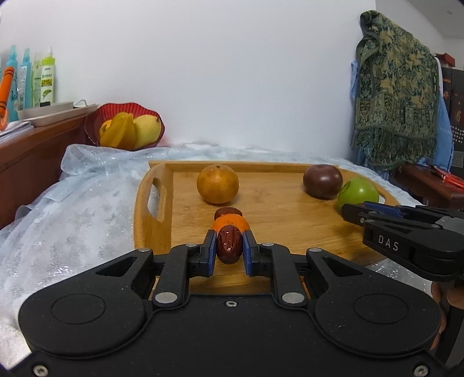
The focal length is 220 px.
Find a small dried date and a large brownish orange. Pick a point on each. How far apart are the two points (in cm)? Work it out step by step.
Small dried date: pixel (229, 241), depth ≈ 13.7 cm
Large brownish orange: pixel (216, 182), depth ≈ 25.6 cm
Gap in the image plane ≈ 4.1 cm
Depth gap = 25.6 − 13.7 = 11.9 cm
Total distance = √(gap in the image plane² + depth gap²) = √(4.1² + 11.9²) = 12.6 cm
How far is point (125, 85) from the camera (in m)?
0.582
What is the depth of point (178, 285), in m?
0.067
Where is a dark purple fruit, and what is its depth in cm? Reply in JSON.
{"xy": [322, 181], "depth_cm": 30.3}
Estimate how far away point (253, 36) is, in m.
0.583
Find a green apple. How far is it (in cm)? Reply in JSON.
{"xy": [358, 190], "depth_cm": 24.6}
